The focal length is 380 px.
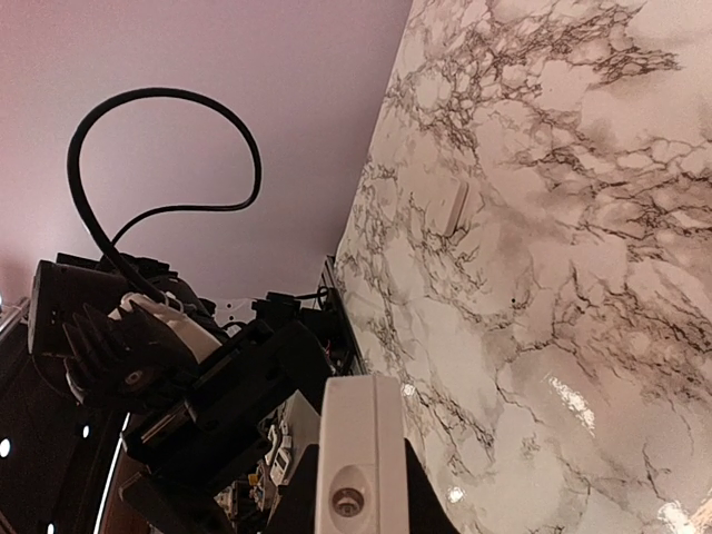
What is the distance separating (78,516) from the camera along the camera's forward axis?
2.898m

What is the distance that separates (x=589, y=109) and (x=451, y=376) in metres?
0.230

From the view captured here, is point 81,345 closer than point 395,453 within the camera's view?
No

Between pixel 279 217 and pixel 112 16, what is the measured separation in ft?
1.767

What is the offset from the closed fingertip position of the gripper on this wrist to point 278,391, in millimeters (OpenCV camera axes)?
(-36, 11, 85)

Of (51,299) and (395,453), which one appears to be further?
(51,299)

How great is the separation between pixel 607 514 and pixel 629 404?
59 mm

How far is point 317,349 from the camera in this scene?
0.556 ft

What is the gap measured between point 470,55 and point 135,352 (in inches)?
16.08

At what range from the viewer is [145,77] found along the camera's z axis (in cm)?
59.2

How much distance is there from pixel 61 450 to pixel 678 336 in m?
5.096

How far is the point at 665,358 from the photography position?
0.131m

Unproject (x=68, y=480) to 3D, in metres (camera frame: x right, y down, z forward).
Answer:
(-3.303, 2.550, 3.196)

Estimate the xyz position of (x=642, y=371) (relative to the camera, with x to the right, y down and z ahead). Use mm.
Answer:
(142, 51, 142)

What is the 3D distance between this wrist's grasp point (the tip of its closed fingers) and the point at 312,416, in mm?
659

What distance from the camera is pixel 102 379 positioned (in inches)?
3.92

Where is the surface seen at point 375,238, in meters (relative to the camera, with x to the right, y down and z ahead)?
(0.040, -0.037, 0.548)

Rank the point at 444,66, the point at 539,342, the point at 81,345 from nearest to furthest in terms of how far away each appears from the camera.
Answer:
the point at 81,345 → the point at 539,342 → the point at 444,66

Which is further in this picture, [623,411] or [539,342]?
[539,342]

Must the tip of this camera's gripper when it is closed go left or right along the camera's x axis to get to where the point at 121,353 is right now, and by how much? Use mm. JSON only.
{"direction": "left", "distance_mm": 73}

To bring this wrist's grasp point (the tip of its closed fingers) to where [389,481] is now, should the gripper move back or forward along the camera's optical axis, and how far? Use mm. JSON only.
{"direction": "back", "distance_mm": 32}

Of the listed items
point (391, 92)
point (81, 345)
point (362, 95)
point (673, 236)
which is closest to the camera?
point (81, 345)

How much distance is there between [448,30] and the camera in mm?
412

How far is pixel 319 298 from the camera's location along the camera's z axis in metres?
0.718

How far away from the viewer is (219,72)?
2.034ft

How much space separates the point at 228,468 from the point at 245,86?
647mm

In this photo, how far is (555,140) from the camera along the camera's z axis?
0.227m
